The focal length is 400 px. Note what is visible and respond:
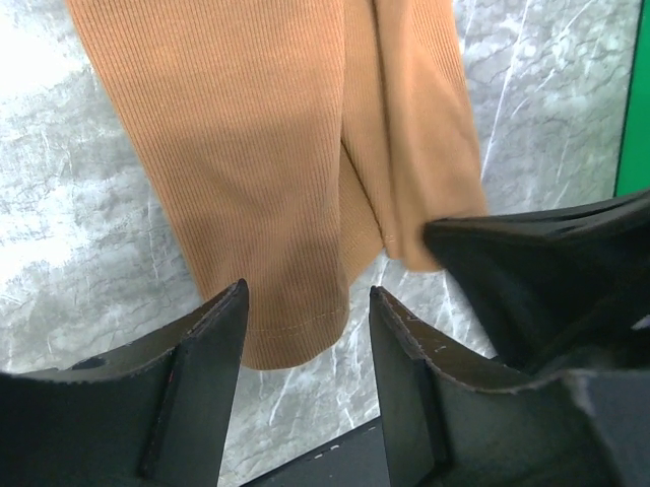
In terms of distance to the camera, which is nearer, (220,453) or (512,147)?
(220,453)

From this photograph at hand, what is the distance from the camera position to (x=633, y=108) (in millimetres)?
290

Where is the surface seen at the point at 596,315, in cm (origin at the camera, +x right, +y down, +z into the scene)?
(8.4, 2.1, 12.1)

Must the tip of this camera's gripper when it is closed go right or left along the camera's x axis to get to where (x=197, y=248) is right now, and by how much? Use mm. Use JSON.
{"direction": "left", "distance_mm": 46}

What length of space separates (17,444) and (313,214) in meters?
0.120

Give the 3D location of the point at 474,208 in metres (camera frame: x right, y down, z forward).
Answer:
(0.079, -0.020, 0.208)

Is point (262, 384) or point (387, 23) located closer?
point (387, 23)

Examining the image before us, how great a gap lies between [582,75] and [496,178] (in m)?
0.099

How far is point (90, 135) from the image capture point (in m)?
0.140

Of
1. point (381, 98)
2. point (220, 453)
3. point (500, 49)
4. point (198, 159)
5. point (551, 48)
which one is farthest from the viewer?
point (551, 48)

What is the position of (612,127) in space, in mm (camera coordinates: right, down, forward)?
(216, -89, 294)

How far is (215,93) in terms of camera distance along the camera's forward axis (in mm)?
149

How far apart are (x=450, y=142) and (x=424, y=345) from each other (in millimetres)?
135

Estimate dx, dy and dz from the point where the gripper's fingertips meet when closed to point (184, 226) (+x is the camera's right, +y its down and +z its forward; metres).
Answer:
(-0.049, -0.025, 0.009)

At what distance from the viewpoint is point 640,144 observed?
11.42 inches

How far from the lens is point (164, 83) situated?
145mm

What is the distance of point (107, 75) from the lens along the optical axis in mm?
133

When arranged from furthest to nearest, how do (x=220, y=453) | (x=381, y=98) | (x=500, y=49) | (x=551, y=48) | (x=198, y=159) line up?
(x=551, y=48) → (x=500, y=49) → (x=381, y=98) → (x=198, y=159) → (x=220, y=453)

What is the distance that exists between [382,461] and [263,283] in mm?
172

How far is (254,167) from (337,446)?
0.174 metres

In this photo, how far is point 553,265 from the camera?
0.138 m

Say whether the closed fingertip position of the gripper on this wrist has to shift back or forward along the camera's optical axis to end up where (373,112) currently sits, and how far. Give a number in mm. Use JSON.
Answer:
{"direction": "forward", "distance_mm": 33}

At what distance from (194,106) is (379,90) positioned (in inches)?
3.29

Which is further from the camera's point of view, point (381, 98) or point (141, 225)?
point (381, 98)

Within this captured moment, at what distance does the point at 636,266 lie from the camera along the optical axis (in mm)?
114

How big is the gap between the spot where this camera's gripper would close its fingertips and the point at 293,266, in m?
0.013

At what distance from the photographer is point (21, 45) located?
0.411 ft
